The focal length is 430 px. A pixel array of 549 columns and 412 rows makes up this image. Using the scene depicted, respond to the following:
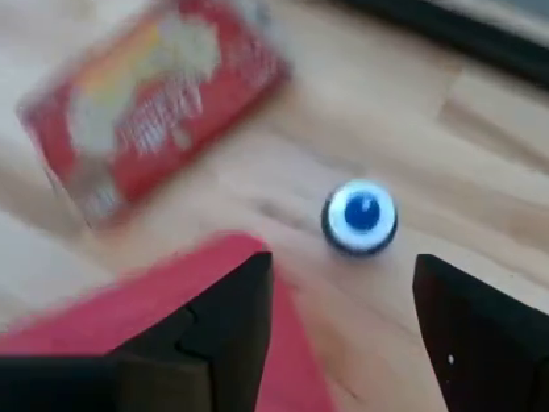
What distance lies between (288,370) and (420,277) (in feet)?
0.597

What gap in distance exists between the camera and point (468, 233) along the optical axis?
10.10 inches

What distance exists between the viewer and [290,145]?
0.923 ft

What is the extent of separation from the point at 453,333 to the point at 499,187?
20.9 cm

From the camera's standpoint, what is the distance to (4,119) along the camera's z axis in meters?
0.316

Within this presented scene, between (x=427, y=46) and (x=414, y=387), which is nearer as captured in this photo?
(x=414, y=387)

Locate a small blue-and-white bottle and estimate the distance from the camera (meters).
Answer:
(360,216), 0.171 meters

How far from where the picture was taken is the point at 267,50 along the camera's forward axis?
0.915ft

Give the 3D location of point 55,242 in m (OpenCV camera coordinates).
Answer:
(-0.145, 0.024, 0.294)

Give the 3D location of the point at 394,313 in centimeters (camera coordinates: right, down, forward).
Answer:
(7.3, 6.5, 25.6)

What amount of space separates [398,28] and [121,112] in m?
0.194

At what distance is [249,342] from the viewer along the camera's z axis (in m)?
0.080

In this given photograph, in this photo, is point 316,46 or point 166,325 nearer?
point 166,325

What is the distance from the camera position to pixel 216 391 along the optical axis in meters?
0.062

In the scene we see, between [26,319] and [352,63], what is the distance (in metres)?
0.272

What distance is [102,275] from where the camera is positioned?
28.6 centimetres

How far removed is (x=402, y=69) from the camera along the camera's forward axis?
278 millimetres

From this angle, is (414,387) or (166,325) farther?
(414,387)
